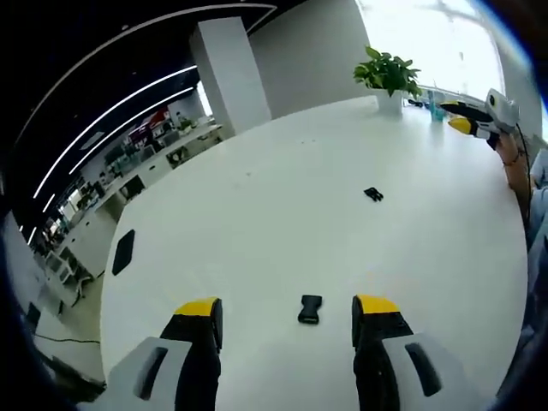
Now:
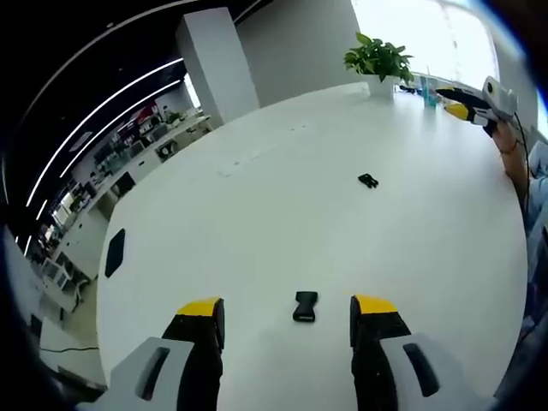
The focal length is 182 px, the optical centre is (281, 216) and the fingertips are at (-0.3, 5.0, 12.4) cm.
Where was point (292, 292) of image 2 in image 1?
[298, 295]
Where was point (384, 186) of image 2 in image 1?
[390, 199]
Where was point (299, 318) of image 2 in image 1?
[303, 319]
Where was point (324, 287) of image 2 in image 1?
[329, 291]
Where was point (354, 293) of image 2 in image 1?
[356, 294]
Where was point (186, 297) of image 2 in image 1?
[189, 297]
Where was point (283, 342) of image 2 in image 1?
[288, 343]
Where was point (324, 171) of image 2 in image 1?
[331, 184]
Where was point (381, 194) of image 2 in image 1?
[386, 207]
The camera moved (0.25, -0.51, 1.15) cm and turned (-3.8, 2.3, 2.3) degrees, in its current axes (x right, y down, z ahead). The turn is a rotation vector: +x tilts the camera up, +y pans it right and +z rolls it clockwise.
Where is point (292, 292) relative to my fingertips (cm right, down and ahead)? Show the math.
Same point in image 1: (298, 295)
Lens distortion: too large to triangulate
Depth by eye ≈ 16.4 cm
Right of the camera ≈ 1.0 cm
Down from the camera ≈ 7.2 cm
Offset = (right, down, depth) - fingertips = (1.0, 7.2, 16.4) - (-0.3, 5.0, 12.4) = (1.3, 2.2, 4.0) cm
Between the fingers? no
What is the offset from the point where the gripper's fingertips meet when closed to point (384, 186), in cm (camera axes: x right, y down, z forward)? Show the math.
Same point in image 1: (390, 199)
Lens distortion: too large to triangulate
Depth by eye ≈ 23.0 cm
Right of the camera ≈ 14.9 cm
Down from the camera ≈ -4.4 cm
Offset = (right, down, depth) - fingertips = (14.9, -4.4, 23.0) - (-0.3, 5.0, 12.4) = (15.2, -9.4, 10.6) cm
Between the fingers? no
